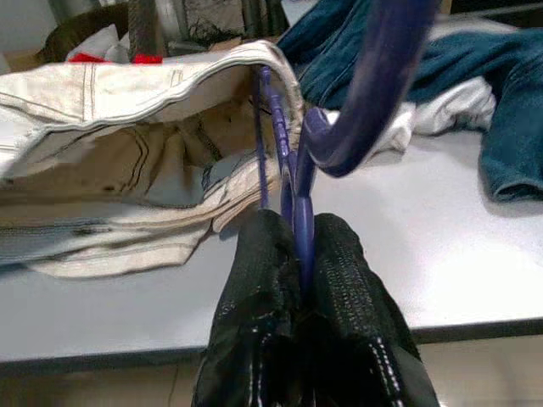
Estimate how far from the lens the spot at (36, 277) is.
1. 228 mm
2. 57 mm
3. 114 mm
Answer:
1. 228 mm
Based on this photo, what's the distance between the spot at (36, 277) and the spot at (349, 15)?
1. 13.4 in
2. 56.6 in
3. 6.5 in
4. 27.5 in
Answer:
1. 13.4 in
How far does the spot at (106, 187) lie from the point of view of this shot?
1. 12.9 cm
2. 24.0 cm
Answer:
2. 24.0 cm
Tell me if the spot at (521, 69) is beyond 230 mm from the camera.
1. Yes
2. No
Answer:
1. Yes
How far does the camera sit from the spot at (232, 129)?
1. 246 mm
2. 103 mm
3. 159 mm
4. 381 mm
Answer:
1. 246 mm
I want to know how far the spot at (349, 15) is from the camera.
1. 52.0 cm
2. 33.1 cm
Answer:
2. 33.1 cm
